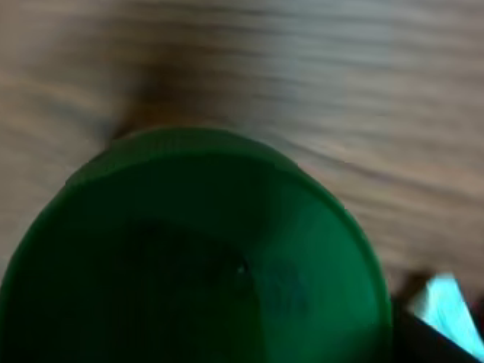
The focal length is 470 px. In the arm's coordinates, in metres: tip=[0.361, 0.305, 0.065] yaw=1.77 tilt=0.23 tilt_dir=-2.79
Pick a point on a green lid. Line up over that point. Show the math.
Green lid: pixel (194, 295)
Where the gripper would land: (199, 316)
Offset right in the picture ~ 0.000 m
Offset up in the picture ~ 0.017 m
Picture right, in the arm's axes = (cos(yaw), sin(yaw)) = (cos(1.77), sin(1.77)) = (-0.198, 0.980)
Picture up, in the arm's axes = (-sin(yaw), cos(yaw)) = (-0.980, -0.198)
Move = offset right * picture right + offset up * picture up = 0.000 * (-0.198, 0.980) + 0.017 * (-0.980, -0.198) = (-0.017, -0.003) m
New position = tip + move = (0.361, 0.305) + (-0.017, -0.003) = (0.344, 0.302) m
Length of the move = sqrt((-0.017)**2 + (-0.003)**2) = 0.017 m
Lined up already (within 0.02 m)? 0.017 < 0.02, so yes
